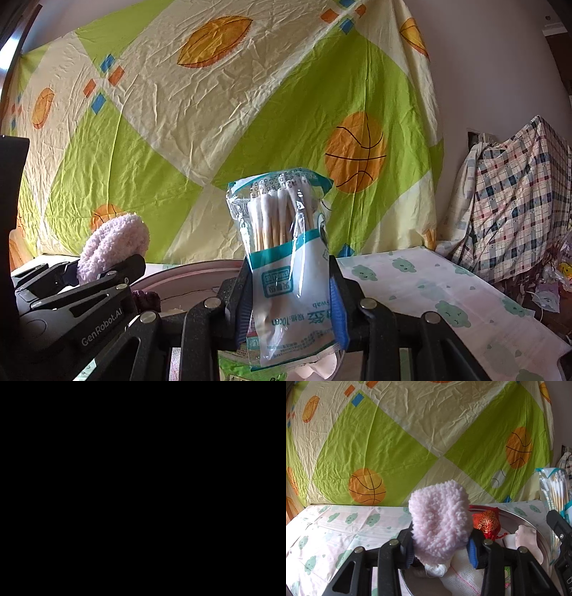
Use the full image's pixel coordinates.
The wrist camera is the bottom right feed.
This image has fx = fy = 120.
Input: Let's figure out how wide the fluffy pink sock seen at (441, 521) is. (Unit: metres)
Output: 0.048 m wide.
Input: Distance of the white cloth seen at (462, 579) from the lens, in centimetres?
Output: 13.8 cm.
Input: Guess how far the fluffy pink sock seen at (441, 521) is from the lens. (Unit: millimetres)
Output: It's about 92 mm away.
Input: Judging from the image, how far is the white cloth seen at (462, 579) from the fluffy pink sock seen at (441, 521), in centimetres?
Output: ~11.9 cm
